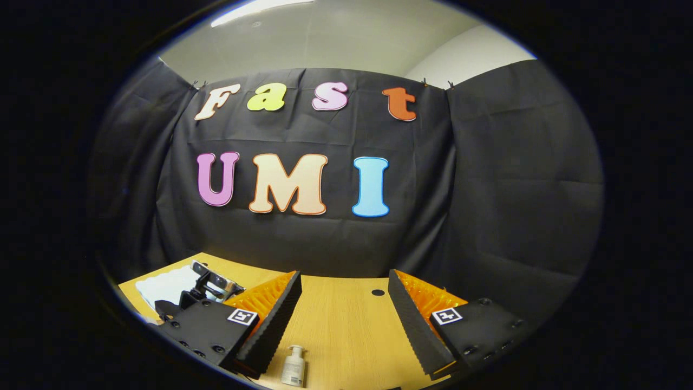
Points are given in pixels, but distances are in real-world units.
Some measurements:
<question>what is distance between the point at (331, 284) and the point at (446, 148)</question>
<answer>0.992 m.</answer>
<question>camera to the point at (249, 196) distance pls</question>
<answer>0.767 m.</answer>
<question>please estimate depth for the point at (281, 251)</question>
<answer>0.782 m.</answer>
